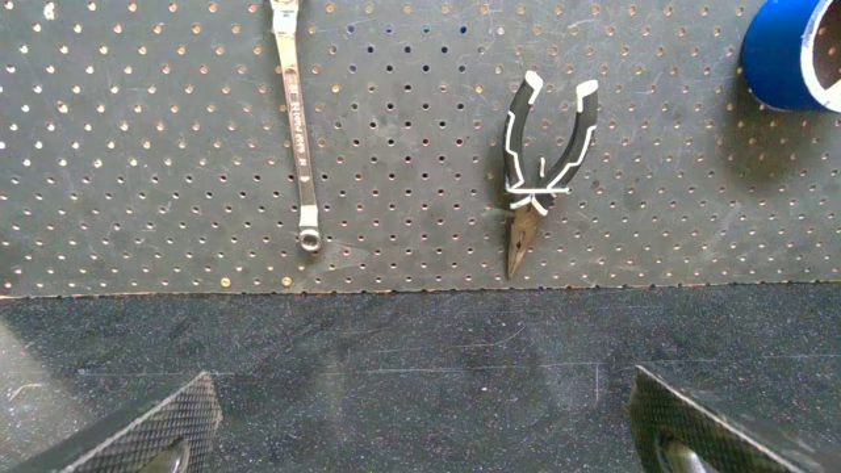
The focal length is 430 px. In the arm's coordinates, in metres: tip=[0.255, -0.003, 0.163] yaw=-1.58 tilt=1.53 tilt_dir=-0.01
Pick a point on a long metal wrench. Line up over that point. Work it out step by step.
Long metal wrench: pixel (284, 34)
Where the gripper would land: below the image
Error right in the image ≈ -0.102 m
Error up in the image ≈ 0.241 m
Image right, in the arm's axes = (cos(yaw), sin(yaw)) = (cos(-1.58), sin(-1.58)) = (-0.009, -1.000)
Image up, in the arm's axes = (-sin(yaw), cos(yaw)) = (1.000, -0.009)
Move = error right · image right + error up · image up = -0.102 · (-0.009, -1.000) + 0.241 · (1.000, -0.009) = (0.242, 0.100) m
Goal = tip + move = (0.255, -0.003) + (0.242, 0.100) = (0.497, 0.097) m
Distance to move = √(0.242² + 0.100²) = 0.262 m
Lined up to begin with (within 0.02 m)? 0.262 ≥ 0.02, so no
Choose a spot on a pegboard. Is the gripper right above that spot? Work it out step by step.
Pegboard: pixel (150, 189)
Where the gripper would land: below the image
Error right in the image ≈ -0.219 m
Error up in the image ≈ 0.228 m
Image right, in the arm's axes = (cos(yaw), sin(yaw)) = (cos(-1.58), sin(-1.58)) = (-0.009, -1.000)
Image up, in the arm's axes = (-sin(yaw), cos(yaw)) = (1.000, -0.009)
Move = error right · image right + error up · image up = -0.219 · (-0.009, -1.000) + 0.228 · (1.000, -0.009) = (0.230, 0.217) m
Goal = tip + move = (0.255, -0.003) + (0.230, 0.217) = (0.485, 0.214) m
Distance to move = √(0.230² + 0.217²) = 0.316 m
Lined up (within 0.02 m)? 0.316 ≥ 0.02, so no
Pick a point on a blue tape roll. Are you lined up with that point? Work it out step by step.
Blue tape roll: pixel (778, 47)
Where the gripper would land: below the image
Error right in the image ≈ 0.225 m
Error up in the image ≈ 0.252 m
Image right, in the arm's axes = (cos(yaw), sin(yaw)) = (cos(-1.58), sin(-1.58)) = (-0.009, -1.000)
Image up, in the arm's axes = (-sin(yaw), cos(yaw)) = (1.000, -0.009)
Move = error right · image right + error up · image up = 0.225 · (-0.009, -1.000) + 0.252 · (1.000, -0.009) = (0.250, -0.227) m
Goal = tip + move = (0.255, -0.003) + (0.250, -0.227) = (0.505, -0.230) m
Distance to move = √(0.250² + (-0.227)²) = 0.338 m
Lined up (within 0.02 m)? 0.338 ≥ 0.02, so no
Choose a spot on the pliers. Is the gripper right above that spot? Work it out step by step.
Pliers: pixel (532, 192)
Where the gripper would land: below the image
Error right in the image ≈ 0.073 m
Error up in the image ≈ 0.217 m
Image right, in the arm's axes = (cos(yaw), sin(yaw)) = (cos(-1.58), sin(-1.58)) = (-0.009, -1.000)
Image up, in the arm's axes = (-sin(yaw), cos(yaw)) = (1.000, -0.009)
Move = error right · image right + error up · image up = 0.073 · (-0.009, -1.000) + 0.217 · (1.000, -0.009) = (0.216, -0.075) m
Goal = tip + move = (0.255, -0.003) + (0.216, -0.075) = (0.471, -0.078) m
Distance to move = √(0.216² + (-0.075)²) = 0.229 m
Lined up (within 0.02 m)? 0.229 ≥ 0.02, so no
